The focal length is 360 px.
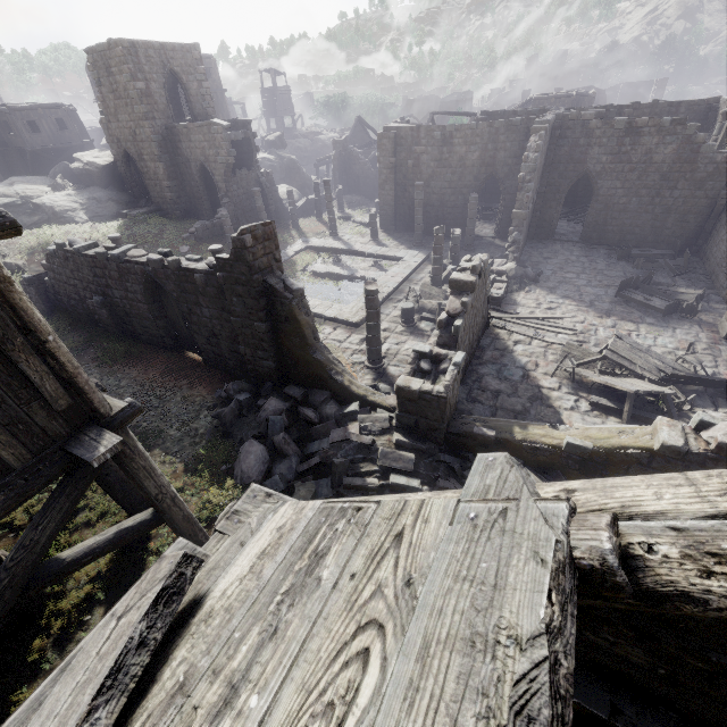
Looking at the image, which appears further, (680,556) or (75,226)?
(75,226)

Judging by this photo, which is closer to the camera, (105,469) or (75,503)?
(75,503)

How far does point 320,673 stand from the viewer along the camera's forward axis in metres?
1.22

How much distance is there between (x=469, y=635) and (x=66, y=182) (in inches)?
1569

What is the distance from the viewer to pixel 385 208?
27531mm

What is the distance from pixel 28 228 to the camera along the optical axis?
25172mm

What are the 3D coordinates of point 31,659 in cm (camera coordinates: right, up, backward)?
(-567, -505, -620)

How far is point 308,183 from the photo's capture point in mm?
42094

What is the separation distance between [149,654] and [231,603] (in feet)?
1.21

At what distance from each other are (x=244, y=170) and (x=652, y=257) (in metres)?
27.0

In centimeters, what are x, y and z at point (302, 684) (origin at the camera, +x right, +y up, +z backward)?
(-20, -108, -122)

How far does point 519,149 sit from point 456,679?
2673 centimetres

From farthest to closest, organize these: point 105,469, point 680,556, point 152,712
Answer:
point 105,469
point 152,712
point 680,556

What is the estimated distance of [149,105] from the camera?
80.1 feet

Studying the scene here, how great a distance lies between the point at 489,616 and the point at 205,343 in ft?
45.7

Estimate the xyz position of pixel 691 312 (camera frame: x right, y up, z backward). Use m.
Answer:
(13.87, 2.14, -15.38)

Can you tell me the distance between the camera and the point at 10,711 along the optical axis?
224 inches

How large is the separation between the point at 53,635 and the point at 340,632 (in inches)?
344

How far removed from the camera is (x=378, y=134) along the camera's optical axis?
24.7 m

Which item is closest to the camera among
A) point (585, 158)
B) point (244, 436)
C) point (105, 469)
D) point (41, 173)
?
point (105, 469)

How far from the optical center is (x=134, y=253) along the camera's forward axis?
41.1 ft

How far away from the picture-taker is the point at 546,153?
2103 cm

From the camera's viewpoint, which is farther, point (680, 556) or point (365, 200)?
point (365, 200)
